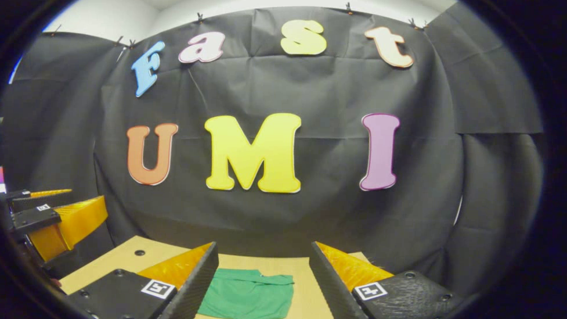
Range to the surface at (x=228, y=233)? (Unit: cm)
65.4
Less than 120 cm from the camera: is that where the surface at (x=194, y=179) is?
Yes.
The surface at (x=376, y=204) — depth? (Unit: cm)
63.8
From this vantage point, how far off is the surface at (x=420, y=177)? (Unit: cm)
60.6
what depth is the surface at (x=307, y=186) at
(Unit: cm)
63.8
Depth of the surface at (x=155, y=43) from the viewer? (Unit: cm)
68.0
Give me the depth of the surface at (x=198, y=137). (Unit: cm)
65.7
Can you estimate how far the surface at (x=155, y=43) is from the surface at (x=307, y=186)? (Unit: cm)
121.4
